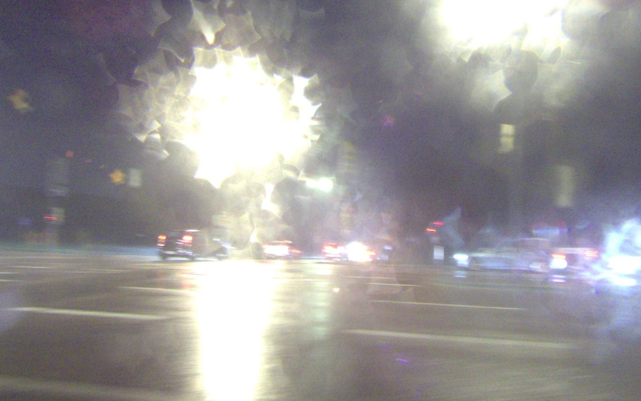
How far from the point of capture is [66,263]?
52.0 feet

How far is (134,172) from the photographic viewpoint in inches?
1359

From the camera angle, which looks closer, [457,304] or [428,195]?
[457,304]

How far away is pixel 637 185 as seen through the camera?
129ft

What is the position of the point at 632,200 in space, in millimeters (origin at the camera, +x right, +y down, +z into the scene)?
(26074, 42, 39178)

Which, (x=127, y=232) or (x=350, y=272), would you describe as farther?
(x=127, y=232)

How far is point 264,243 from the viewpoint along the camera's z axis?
112ft

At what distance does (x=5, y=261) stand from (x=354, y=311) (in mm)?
14310

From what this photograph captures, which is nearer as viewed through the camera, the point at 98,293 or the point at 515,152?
the point at 98,293

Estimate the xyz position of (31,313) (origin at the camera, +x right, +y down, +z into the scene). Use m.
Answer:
(-4.65, 1.75, 7.23)

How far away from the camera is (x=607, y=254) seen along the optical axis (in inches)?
869

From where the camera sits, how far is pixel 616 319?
8.13 m

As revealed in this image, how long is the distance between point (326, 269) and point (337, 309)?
7702 mm

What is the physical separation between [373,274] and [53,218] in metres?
30.7

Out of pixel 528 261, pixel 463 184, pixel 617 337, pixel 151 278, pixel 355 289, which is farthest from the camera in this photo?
pixel 463 184

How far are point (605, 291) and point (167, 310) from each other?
428 inches

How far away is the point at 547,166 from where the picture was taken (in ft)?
45.3

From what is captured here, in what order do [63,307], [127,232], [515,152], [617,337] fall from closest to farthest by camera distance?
[617,337] → [63,307] → [515,152] → [127,232]

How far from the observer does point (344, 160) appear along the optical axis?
27.7m

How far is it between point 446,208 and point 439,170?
3338 mm

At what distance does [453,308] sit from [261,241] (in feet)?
87.3

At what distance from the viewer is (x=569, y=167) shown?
45.6 feet

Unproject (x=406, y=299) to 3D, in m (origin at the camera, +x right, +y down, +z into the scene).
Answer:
(1.83, 2.04, 9.77)
